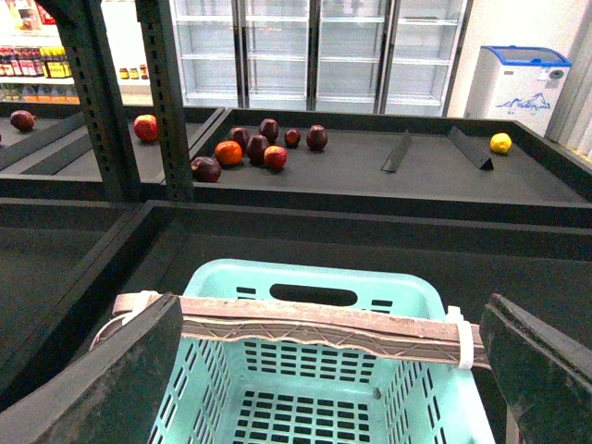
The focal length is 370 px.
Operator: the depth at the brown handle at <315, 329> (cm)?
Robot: I'd estimate 23.1 cm.
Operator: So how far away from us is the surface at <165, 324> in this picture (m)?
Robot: The camera is 0.090 m from the surface at <165, 324>.
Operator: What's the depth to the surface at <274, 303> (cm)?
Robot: Roughly 24.3 cm.
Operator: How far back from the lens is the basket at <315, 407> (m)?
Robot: Close to 0.494 m.
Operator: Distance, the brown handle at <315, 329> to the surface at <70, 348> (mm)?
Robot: Looks like 493 mm.
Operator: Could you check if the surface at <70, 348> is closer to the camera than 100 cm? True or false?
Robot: True
